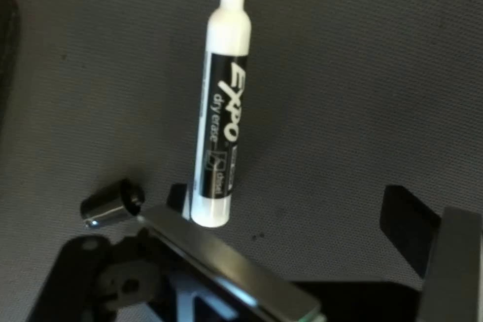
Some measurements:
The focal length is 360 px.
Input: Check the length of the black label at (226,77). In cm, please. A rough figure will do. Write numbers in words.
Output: Six centimetres.
